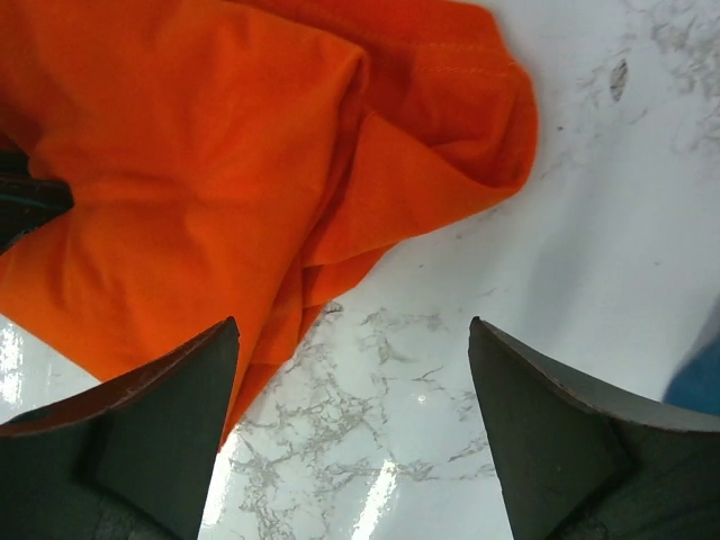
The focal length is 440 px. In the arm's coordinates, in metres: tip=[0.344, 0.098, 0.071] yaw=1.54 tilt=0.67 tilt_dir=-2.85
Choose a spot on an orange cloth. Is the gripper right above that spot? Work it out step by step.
Orange cloth: at (245, 149)
Where the gripper would land: (383, 287)
Offset right in the image ≈ -0.054 m
Offset up in the image ≈ 0.062 m
Image right, in the arm's axes = (cos(yaw), sin(yaw)) = (cos(1.54), sin(1.54)) = (0.031, 1.000)
Image up, in the arm's axes = (-sin(yaw), cos(yaw)) = (-1.000, 0.031)
Move = offset right × image right + offset up × image up = -0.054 × (0.031, 1.000) + 0.062 × (-1.000, 0.031) = (-0.064, -0.052) m
New position = tip + move = (0.344, 0.098) + (-0.064, -0.052) = (0.280, 0.046) m
Length of the move = √((-0.064)² + (-0.052)²) = 0.082 m
Lined up (within 0.02 m)? 0.082 ≥ 0.02, so no
